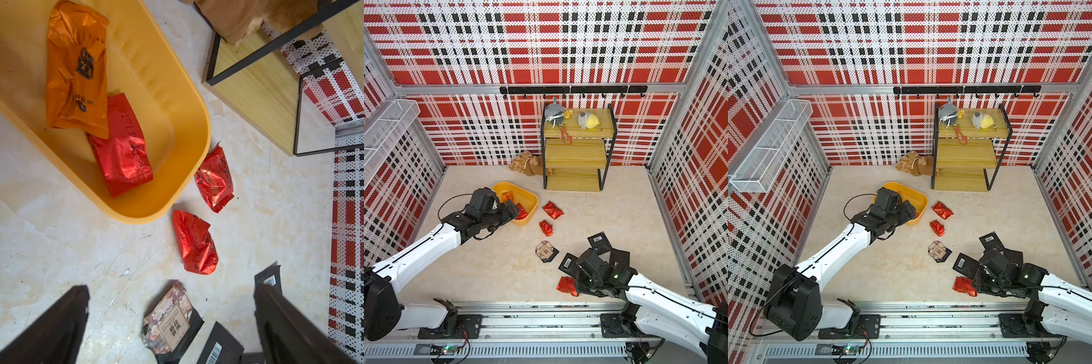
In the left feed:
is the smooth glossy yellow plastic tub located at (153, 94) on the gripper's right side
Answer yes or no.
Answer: No.
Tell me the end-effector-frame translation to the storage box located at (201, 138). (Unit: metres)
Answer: Right: 0.038 m / up: 0.018 m / forward: 0.180 m.
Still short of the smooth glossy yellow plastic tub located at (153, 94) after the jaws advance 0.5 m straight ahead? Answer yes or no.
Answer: No.
